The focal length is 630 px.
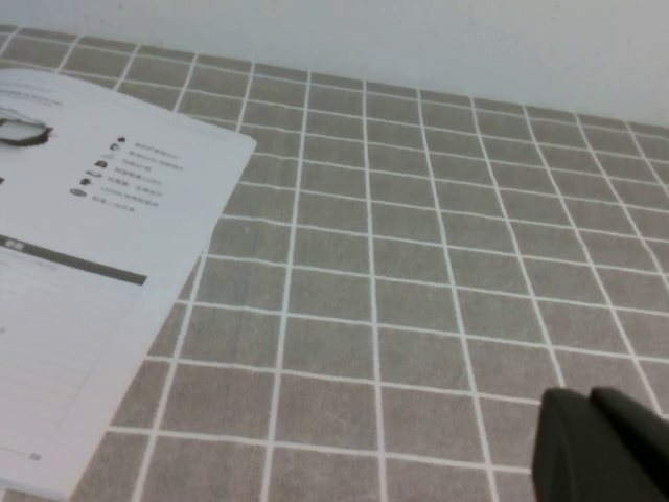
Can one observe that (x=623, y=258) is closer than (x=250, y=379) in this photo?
No

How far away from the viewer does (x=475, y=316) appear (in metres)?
0.36

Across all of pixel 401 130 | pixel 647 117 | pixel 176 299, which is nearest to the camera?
pixel 176 299

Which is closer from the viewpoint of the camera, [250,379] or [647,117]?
[250,379]

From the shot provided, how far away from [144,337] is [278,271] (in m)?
0.09

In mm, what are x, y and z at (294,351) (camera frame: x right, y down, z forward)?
(-19, 43, 315)

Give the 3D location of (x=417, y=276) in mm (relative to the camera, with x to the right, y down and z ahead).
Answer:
(51, 7, 378)

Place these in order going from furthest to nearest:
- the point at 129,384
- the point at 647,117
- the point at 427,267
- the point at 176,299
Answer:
the point at 647,117 → the point at 427,267 → the point at 176,299 → the point at 129,384

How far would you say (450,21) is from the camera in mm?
539

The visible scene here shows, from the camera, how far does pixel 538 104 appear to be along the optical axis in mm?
591

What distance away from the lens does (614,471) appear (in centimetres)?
8.6

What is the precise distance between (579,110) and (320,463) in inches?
18.15

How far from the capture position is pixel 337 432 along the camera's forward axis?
28.4 cm

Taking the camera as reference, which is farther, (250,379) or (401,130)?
(401,130)

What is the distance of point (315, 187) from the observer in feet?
1.42

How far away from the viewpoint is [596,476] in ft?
0.28

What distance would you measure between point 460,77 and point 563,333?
296 mm

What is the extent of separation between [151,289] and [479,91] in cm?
38.1

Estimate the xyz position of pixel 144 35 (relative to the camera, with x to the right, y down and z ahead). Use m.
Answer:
(-0.162, -0.198, 0.550)

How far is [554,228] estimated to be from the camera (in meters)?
0.45

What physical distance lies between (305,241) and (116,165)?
0.411 feet

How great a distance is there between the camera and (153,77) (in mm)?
510
